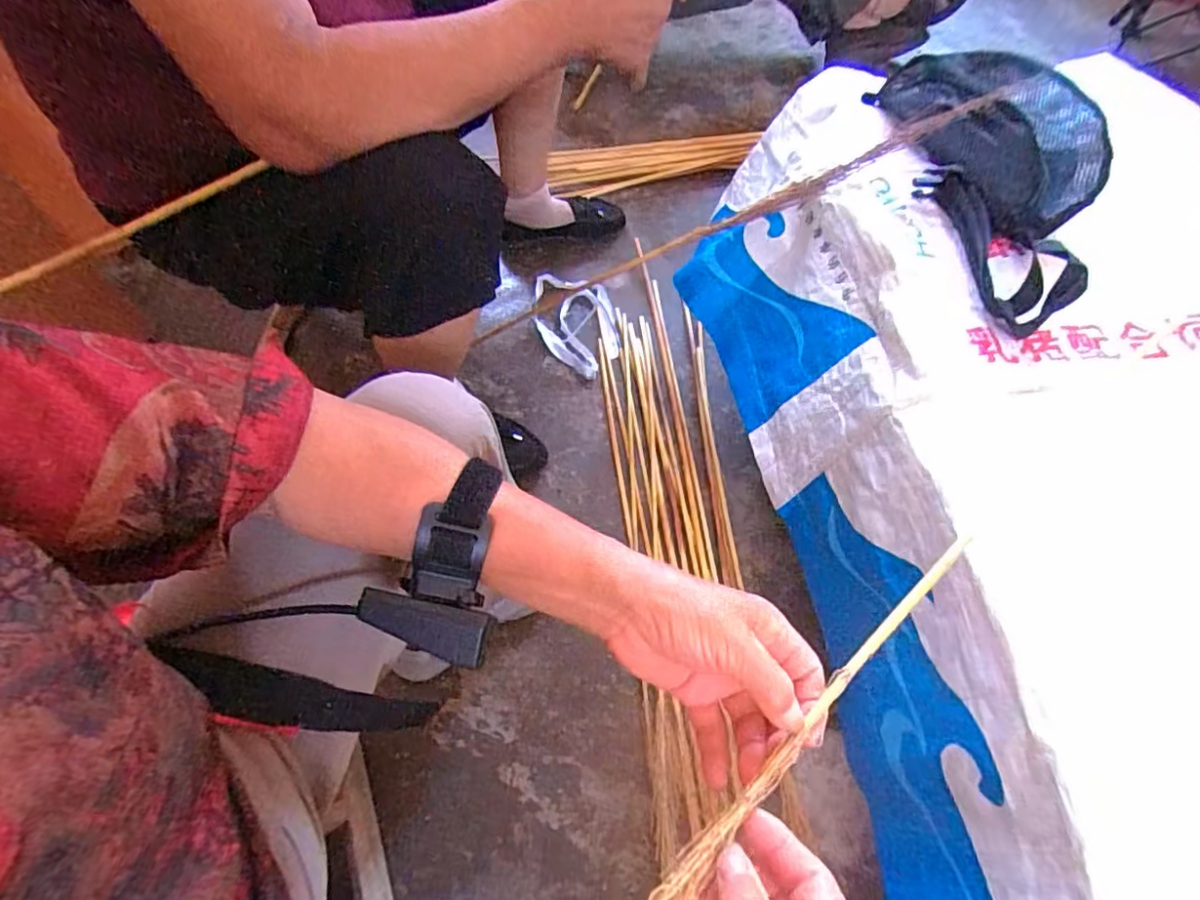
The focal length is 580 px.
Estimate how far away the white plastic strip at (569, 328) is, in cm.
95.7
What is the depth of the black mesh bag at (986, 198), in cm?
58.9
